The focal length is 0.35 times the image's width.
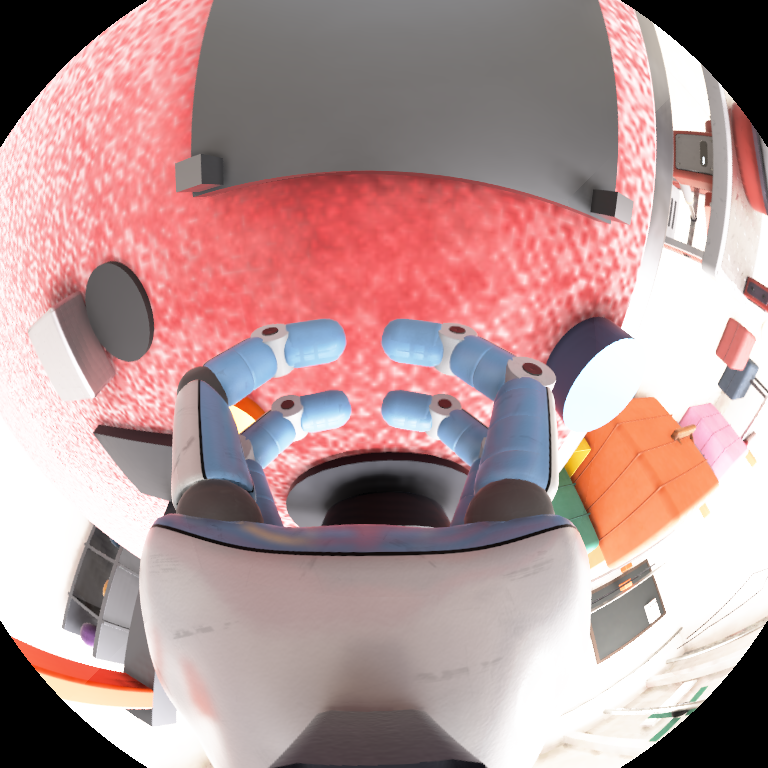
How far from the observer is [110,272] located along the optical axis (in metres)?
0.112

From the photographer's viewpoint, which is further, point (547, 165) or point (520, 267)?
point (520, 267)

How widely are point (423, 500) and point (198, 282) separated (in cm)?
26.3

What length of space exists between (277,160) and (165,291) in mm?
116

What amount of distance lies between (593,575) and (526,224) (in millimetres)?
6233

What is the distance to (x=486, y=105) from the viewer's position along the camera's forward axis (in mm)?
74

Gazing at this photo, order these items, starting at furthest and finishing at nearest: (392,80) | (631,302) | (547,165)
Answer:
(631,302) > (547,165) > (392,80)

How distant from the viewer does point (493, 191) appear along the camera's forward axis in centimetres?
11.4

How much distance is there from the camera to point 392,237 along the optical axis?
131mm

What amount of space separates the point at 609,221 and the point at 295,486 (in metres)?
0.334

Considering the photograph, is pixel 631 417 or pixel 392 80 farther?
pixel 631 417

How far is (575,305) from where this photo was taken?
0.155 m

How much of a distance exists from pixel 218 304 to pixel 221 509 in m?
0.151

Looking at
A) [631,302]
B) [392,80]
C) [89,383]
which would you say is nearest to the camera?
[392,80]

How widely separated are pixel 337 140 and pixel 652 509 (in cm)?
183.1

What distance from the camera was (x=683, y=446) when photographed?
99.7 cm

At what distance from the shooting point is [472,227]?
0.419 ft

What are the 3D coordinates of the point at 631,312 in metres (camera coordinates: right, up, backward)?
(0.226, 0.065, -0.169)

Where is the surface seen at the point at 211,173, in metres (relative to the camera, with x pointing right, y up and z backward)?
(-0.079, 0.097, -0.080)

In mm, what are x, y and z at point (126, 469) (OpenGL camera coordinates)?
(-346, -115, -235)

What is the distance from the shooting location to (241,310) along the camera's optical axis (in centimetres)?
15.0

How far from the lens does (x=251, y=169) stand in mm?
91

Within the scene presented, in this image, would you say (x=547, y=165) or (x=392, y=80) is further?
(x=547, y=165)
